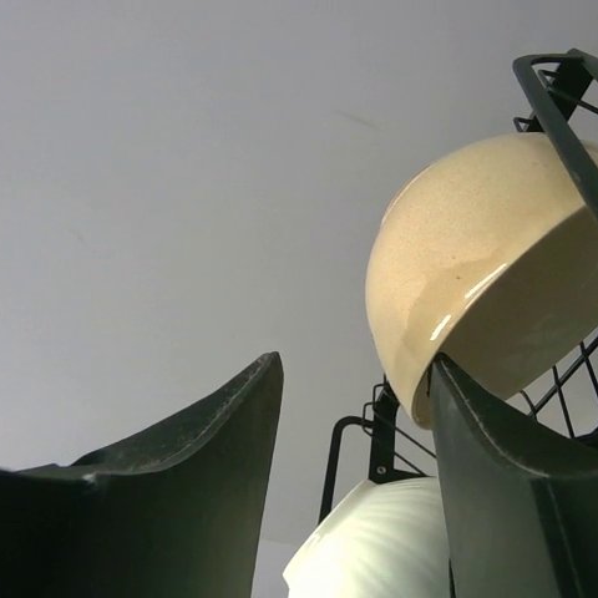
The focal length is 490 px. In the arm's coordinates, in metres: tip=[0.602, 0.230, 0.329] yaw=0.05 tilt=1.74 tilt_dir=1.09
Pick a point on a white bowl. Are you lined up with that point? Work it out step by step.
White bowl: pixel (379, 547)
Going straight down, the gripper lands at: (410, 383)
Offset right in the picture ≈ -0.069 m
Offset up in the picture ≈ 0.005 m (as if seen from straight overhead; perspective puts the point's pixel below the landing spot)
Picture right, in the arm's axes = (cos(yaw), sin(yaw)) = (cos(0.05), sin(0.05)) = (0.999, 0.050)
Picture up, in the arm's axes = (-sin(yaw), cos(yaw)) = (-0.050, 0.999)
Move = offset right · picture right + offset up · picture up = -0.069 · (0.999, 0.050) + 0.005 · (-0.050, 0.999) = (-0.069, 0.002) m
New position = tip + move = (0.602, 0.230) + (-0.069, 0.002) = (0.533, 0.232) m
Distance to move = √((-0.069)² + 0.002²) = 0.069 m
Lined up (within 0.02 m)? 0.069 ≥ 0.02, so no
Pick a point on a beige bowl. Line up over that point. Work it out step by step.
Beige bowl: pixel (492, 270)
Going straight down, the gripper lands at: (410, 383)
Offset right in the picture ≈ 0.042 m
Offset up in the picture ≈ -0.006 m (as if seen from straight overhead; perspective puts the point's pixel above the landing spot)
Picture right, in the arm's axes = (cos(yaw), sin(yaw)) = (cos(0.05), sin(0.05)) = (0.999, 0.050)
Picture up, in the arm's axes = (-sin(yaw), cos(yaw)) = (-0.050, 0.999)
Move = offset right · picture right + offset up · picture up = 0.042 · (0.999, 0.050) + (-0.006) · (-0.050, 0.999) = (0.042, -0.004) m
New position = tip + move = (0.602, 0.230) + (0.042, -0.004) = (0.644, 0.226) m
Distance to move = √(0.042² + (-0.004)²) = 0.042 m
Lined up before the move (within 0.02 m)? 0.042 ≥ 0.02, so no
